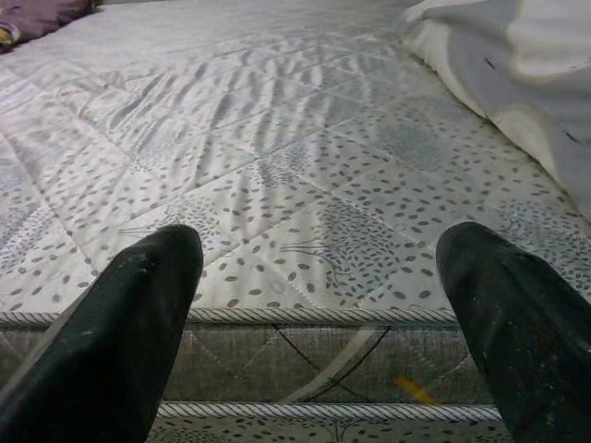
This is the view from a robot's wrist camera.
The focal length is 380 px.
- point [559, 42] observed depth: 323mm
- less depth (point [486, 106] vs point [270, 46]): point [486, 106]
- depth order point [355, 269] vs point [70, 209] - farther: point [70, 209]
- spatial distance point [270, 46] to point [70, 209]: 545mm
